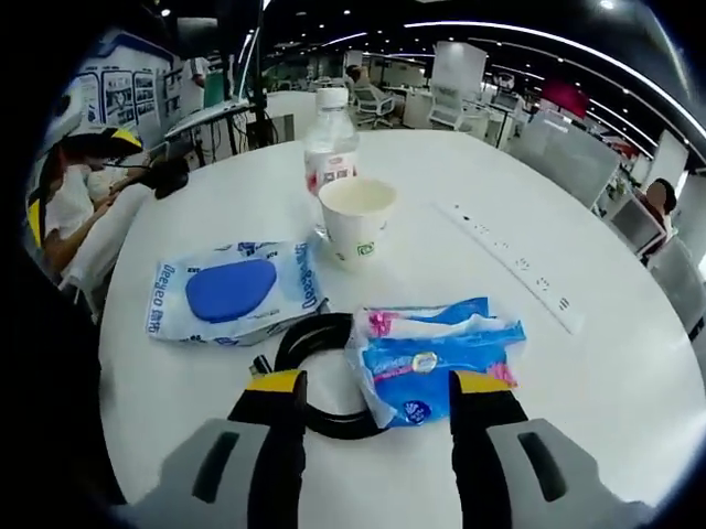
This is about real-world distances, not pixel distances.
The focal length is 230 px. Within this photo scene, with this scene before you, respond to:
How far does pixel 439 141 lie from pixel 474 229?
509 mm

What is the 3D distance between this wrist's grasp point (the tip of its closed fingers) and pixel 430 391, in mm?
44

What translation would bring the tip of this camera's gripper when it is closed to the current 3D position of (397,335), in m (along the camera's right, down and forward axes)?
(0.004, -0.013, 0.018)

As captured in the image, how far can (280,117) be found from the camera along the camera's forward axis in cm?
158.8

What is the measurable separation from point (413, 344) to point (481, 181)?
0.480 metres

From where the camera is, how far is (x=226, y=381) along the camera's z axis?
159 millimetres

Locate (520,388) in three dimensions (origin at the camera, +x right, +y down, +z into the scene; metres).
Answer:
(0.143, 0.117, 0.175)

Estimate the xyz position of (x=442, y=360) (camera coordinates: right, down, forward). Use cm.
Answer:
(5.1, 6.8, 15.9)

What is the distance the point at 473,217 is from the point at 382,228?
221mm

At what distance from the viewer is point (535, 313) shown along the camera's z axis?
0.238m

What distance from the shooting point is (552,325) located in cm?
22.6

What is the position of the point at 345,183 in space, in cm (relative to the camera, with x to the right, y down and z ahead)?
(-3.0, -9.0, 23.1)

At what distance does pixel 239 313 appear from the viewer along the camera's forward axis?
0.197 metres

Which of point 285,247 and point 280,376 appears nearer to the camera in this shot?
point 280,376

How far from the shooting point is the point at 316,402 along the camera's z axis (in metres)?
0.162

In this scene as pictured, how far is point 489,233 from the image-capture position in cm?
33.9

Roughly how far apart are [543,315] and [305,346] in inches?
10.92

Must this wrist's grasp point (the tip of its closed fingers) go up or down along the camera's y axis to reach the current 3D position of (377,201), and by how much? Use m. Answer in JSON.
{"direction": "up", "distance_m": 0.122}

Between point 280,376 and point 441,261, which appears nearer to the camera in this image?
point 280,376

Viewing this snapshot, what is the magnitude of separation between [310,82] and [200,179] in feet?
18.677

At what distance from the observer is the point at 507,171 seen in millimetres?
584

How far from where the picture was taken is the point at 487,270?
0.280 metres

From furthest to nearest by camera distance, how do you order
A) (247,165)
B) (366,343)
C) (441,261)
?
(247,165) > (441,261) > (366,343)

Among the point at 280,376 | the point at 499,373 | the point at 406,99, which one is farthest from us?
the point at 406,99

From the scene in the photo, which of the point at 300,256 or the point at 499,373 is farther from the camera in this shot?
the point at 300,256

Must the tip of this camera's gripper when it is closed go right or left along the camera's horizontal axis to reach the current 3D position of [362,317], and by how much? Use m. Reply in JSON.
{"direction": "left", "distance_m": 0.021}

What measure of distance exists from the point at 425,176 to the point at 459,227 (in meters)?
0.176
